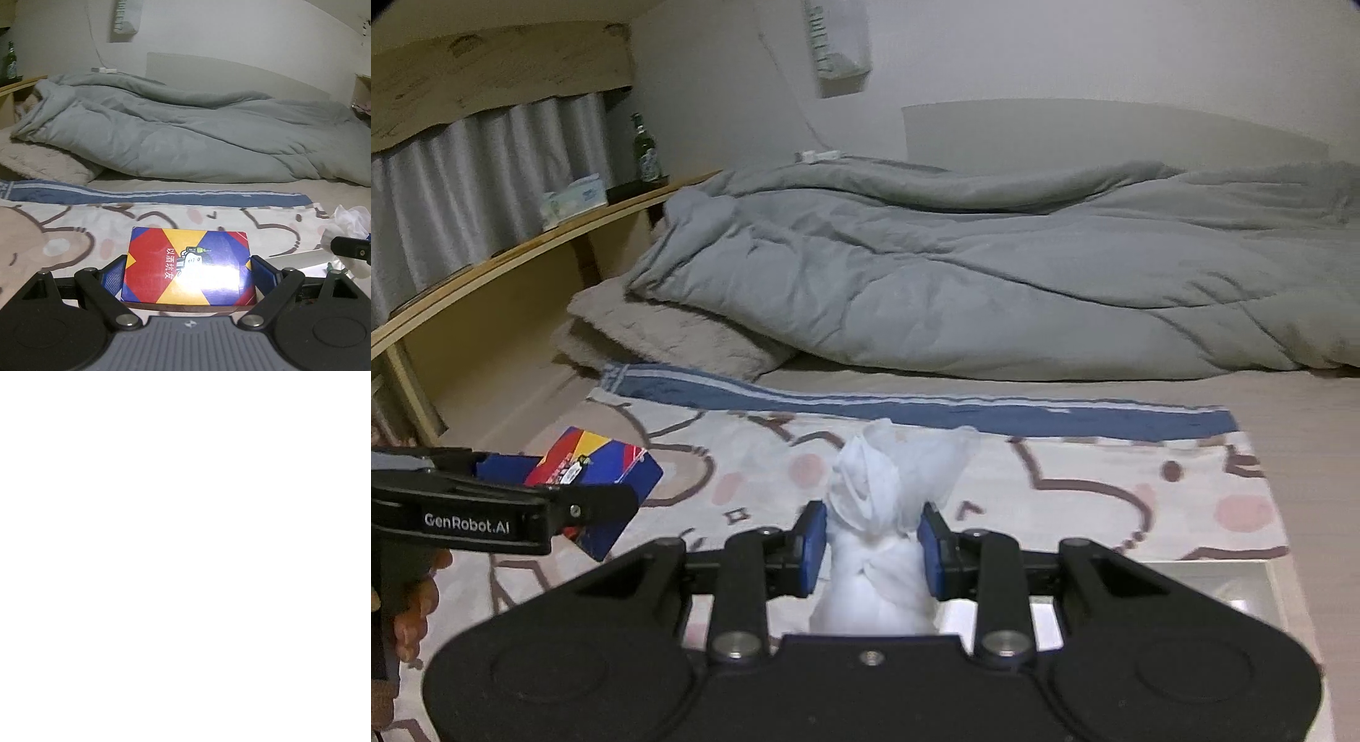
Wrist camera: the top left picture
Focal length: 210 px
Query: What's the camera's distance to the bear-print cloth at (47, 245)? (in inches) Leave out the unit.
Result: 14.8
Query: Kindly provide the distance between the bear-print cloth at (47, 245) and the grey duvet at (190, 137). (in inches) Leave out the unit.
Result: 20.7
Query: Which one's nearer, the tissue at (344, 228) or the grey duvet at (190, 137)?
Result: tissue
Query: Please report the distance between the lens and pixel (211, 174). (in inches) Leave out the unit.
Result: 26.2
